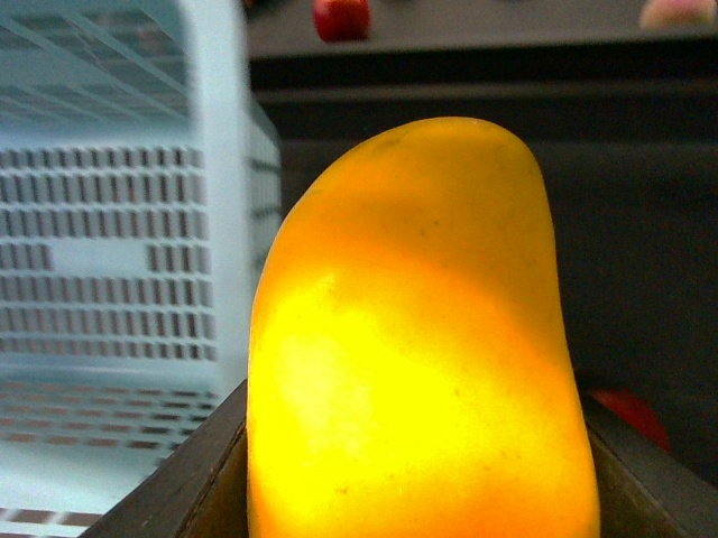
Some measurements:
Find the distance between the yellow-orange mango at (415,360) and the camera.
=> Approximately 6.4 centimeters
